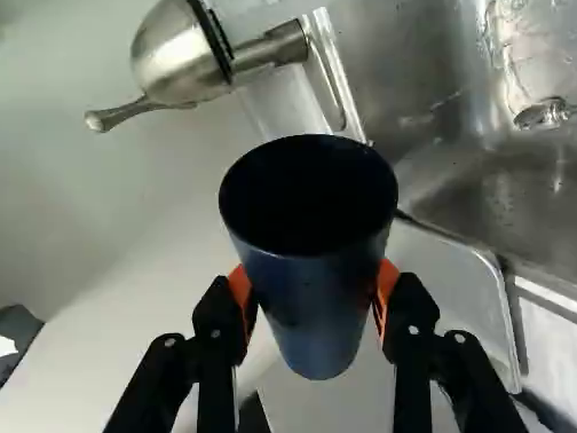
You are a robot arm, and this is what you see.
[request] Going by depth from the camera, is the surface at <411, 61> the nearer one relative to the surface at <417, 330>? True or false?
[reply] false
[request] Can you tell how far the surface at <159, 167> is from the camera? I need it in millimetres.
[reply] about 440 millimetres
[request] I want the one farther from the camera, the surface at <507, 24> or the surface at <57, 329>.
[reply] the surface at <57, 329>
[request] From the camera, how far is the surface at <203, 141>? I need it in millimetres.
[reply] about 450 millimetres
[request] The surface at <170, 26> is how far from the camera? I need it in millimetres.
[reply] about 134 millimetres
